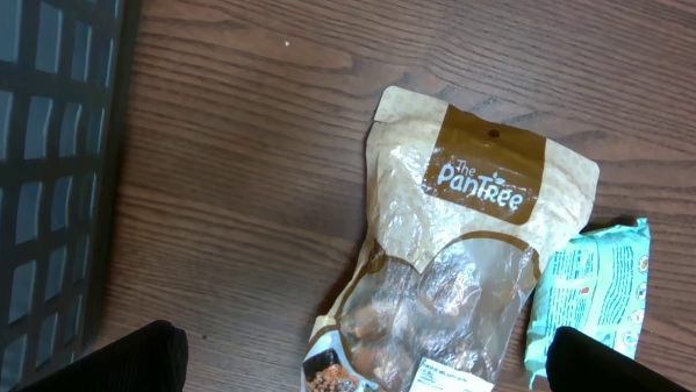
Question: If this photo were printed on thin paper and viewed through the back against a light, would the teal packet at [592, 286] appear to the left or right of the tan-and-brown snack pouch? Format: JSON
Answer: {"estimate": "left"}

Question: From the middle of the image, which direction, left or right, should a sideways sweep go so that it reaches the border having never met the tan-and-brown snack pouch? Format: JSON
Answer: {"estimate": "left"}

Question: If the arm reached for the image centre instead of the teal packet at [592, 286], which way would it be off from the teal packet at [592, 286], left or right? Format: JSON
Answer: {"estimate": "left"}

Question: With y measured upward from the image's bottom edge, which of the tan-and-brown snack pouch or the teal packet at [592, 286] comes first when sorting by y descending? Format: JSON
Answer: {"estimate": "the tan-and-brown snack pouch"}

